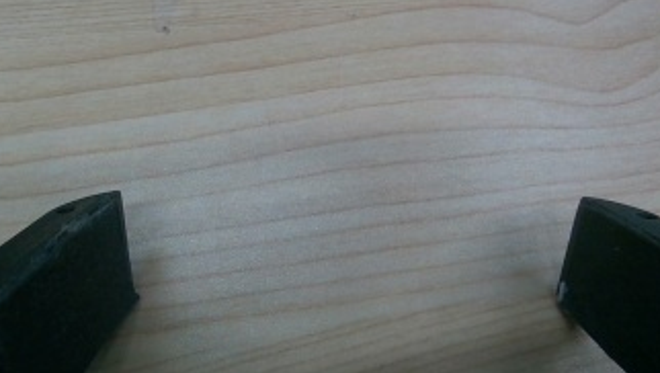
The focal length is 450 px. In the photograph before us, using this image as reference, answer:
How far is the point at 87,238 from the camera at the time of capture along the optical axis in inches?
2.73

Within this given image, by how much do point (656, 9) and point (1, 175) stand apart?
19.3cm

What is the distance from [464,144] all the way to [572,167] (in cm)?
2.8

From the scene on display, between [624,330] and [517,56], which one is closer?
[624,330]

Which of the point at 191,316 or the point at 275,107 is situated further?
the point at 275,107

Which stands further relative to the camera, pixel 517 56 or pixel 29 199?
pixel 517 56

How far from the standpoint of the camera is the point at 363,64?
12.8cm

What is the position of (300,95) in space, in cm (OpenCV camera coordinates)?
(-0.8, -2.5, 12.2)

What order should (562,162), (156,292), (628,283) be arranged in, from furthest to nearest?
1. (562,162)
2. (156,292)
3. (628,283)

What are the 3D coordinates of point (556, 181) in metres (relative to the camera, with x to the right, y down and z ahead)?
(0.057, -0.001, 0.115)

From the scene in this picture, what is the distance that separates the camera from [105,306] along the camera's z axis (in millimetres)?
74

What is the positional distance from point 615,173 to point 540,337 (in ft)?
0.16

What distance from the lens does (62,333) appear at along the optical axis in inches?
2.50

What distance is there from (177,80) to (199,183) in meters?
0.03

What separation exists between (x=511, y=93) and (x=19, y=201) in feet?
0.43

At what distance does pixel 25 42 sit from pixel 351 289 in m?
0.12

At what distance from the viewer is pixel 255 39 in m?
0.13

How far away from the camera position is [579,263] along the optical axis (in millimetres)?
85

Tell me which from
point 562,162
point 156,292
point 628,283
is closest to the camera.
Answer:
point 628,283

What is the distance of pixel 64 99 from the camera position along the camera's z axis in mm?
116

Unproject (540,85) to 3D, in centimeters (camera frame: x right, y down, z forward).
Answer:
(5.8, -2.8, 12.8)

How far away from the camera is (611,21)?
0.459 feet

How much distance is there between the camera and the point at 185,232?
0.10m
